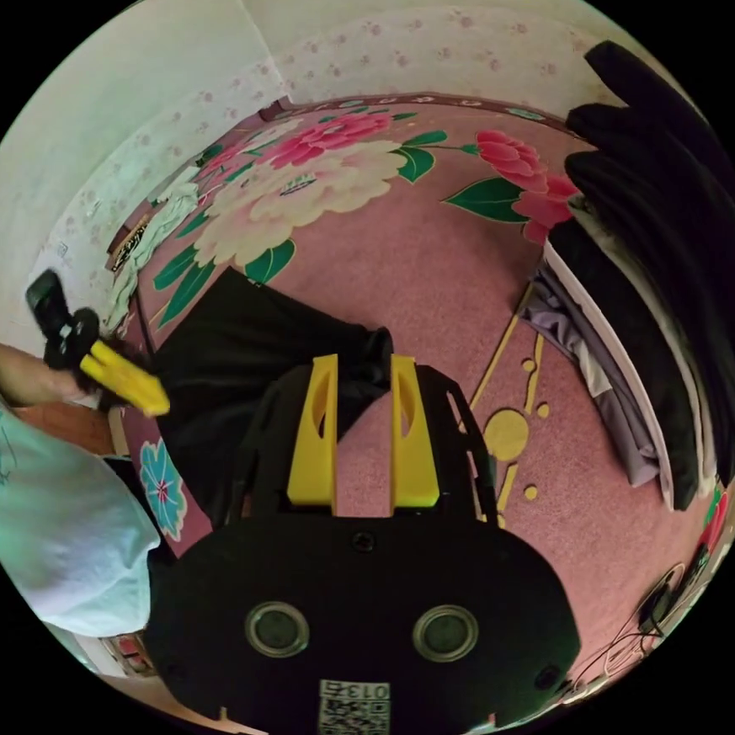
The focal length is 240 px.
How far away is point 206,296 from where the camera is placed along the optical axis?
0.452 m

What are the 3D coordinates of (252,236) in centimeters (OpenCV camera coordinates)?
(-29.7, -33.7, 50.7)

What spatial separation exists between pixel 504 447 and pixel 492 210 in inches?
17.73

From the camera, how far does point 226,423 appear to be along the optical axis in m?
0.323

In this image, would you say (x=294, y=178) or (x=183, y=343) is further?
(x=294, y=178)

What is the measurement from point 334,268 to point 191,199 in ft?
3.501

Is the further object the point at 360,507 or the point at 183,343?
the point at 183,343

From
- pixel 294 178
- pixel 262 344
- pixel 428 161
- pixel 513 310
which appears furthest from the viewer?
pixel 294 178

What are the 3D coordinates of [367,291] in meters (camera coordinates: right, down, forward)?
(0.000, -0.121, 0.364)

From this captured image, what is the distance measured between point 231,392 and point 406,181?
60.1 cm

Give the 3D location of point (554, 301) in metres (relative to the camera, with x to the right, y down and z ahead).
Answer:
(0.250, -0.085, 0.249)

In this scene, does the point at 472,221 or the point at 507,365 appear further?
the point at 472,221

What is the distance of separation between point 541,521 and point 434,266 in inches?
15.59

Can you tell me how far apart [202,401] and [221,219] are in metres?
0.654

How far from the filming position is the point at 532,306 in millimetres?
269

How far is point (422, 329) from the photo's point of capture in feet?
1.055

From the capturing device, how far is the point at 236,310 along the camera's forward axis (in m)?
0.405

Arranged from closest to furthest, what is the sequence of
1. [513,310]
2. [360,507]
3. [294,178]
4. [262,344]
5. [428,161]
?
[360,507] → [513,310] → [262,344] → [428,161] → [294,178]

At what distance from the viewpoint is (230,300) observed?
0.421 metres

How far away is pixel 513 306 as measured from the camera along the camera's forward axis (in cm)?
30.6

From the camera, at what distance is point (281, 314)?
0.372 metres

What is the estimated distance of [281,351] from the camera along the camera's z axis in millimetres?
347

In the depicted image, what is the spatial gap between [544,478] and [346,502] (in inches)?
9.57
